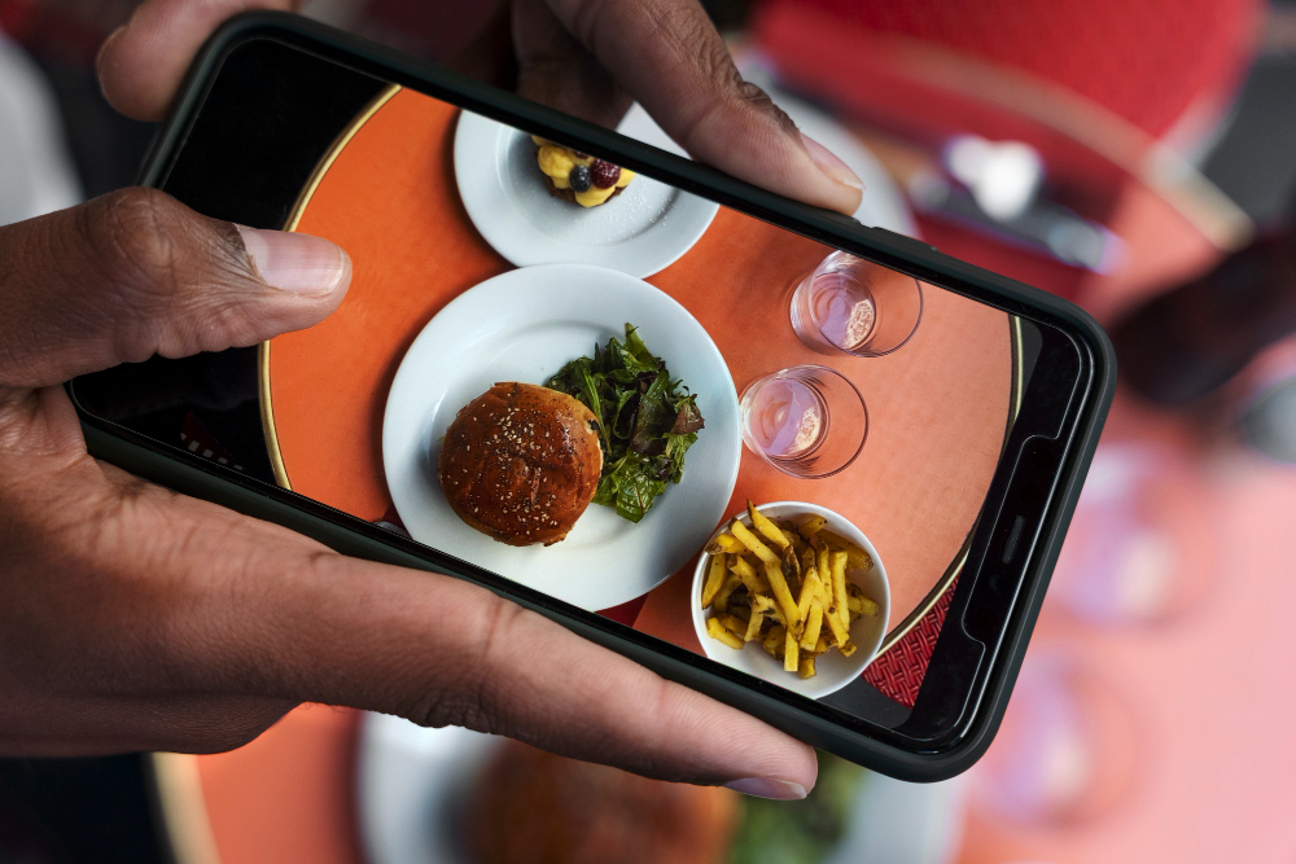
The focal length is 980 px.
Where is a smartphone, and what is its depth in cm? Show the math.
Position in the image: (646, 333)
Endpoints: (148, 178), (1050, 566)
Apparent size = sqrt((1050 - 148)^2 + (566 - 178)^2) = 982 px
Physical size: about 14.9 cm
Distance from the camera = focal length * physical size / apparent size = 980 * 14.9 / 982 = 14.9 cm
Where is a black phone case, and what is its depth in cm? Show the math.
Position in the image: (578, 619)
Endpoints: (143, 184), (1045, 588)
Apparent size = sqrt((1045 - 143)^2 + (588 - 184)^2) = 988 px
Physical size: about 14.8 cm
Distance from the camera = focal length * physical size / apparent size = 980 * 14.8 / 988 = 14.7 cm
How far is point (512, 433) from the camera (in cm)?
14.5
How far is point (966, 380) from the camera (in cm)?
14.9
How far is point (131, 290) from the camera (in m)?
0.14
